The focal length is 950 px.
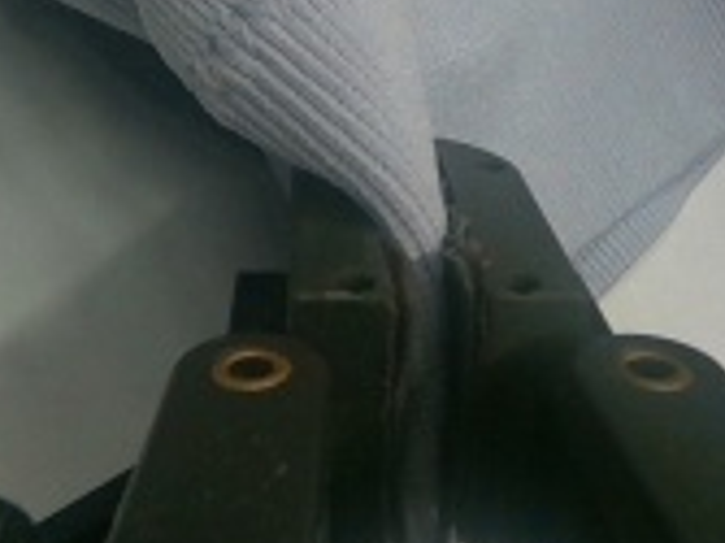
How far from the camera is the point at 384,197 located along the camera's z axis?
0.09 m

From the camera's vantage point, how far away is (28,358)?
0.11m

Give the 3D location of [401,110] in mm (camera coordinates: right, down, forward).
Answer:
(4, -16, 95)

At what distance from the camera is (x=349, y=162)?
93mm

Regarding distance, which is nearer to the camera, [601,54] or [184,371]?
[184,371]

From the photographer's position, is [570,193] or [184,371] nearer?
[184,371]

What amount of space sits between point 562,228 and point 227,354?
7.6 cm

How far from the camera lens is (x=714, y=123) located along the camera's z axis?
0.543ft

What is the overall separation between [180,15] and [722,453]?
6.3cm

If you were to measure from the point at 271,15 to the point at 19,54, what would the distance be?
5.0 cm

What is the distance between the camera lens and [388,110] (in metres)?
0.09

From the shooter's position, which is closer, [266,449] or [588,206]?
[266,449]

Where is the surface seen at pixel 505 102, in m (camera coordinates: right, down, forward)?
(0.021, -0.025, 0.140)

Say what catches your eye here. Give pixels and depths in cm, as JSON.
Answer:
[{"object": "ribbed hem", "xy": [345, 80], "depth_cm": 9.3}]

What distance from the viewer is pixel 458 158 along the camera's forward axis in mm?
110

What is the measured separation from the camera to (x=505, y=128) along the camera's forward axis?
0.14 m

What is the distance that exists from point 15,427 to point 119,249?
0.084 ft

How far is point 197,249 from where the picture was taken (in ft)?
0.41
